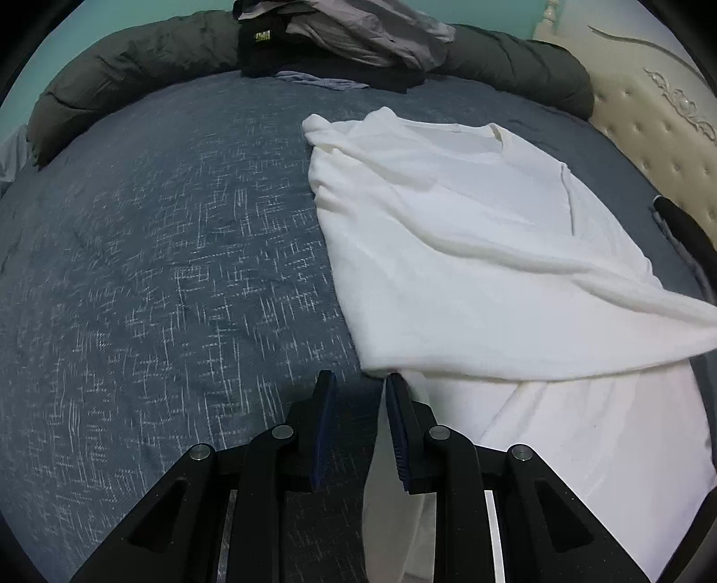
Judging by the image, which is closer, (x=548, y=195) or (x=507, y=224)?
(x=507, y=224)

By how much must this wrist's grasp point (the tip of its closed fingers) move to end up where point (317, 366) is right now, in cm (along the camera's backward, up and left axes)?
(-0.7, 0.5, 2.1)

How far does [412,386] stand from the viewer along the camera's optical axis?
5.00 inches

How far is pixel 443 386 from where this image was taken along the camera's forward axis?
13.2 centimetres

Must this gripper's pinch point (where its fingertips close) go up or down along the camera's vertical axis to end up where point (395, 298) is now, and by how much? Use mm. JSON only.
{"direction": "up", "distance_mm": 39}

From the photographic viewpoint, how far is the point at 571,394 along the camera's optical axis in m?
0.135

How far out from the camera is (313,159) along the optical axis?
0.659 ft

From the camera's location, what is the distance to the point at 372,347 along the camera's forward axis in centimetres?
13.5

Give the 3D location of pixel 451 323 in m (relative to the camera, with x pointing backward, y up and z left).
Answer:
(-0.144, -0.009, -0.049)

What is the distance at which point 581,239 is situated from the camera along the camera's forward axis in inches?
8.35

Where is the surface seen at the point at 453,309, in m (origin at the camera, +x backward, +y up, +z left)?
(-0.149, -0.001, -0.052)

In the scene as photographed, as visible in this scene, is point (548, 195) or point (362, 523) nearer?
point (362, 523)

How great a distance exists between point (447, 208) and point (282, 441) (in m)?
0.187

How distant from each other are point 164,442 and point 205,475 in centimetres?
7.4

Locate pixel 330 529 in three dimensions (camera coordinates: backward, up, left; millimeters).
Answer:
(-99, -104, 14)

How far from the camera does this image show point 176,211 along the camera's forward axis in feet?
0.575

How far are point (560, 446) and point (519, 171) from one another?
29.8 cm

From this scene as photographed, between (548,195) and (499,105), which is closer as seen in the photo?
(548,195)

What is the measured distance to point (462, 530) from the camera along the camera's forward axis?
1.60 inches

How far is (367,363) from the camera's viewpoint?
0.134 meters

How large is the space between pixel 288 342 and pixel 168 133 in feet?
1.093

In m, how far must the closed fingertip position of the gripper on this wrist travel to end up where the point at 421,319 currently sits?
0.045

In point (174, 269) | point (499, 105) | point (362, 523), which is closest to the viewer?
point (362, 523)

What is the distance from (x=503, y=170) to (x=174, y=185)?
13.37 inches

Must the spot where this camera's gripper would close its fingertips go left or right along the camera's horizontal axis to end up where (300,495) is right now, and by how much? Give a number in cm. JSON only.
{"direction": "left", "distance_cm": 2.7}

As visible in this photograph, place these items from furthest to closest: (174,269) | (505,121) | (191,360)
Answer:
1. (505,121)
2. (174,269)
3. (191,360)

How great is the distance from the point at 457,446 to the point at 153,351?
0.504 ft
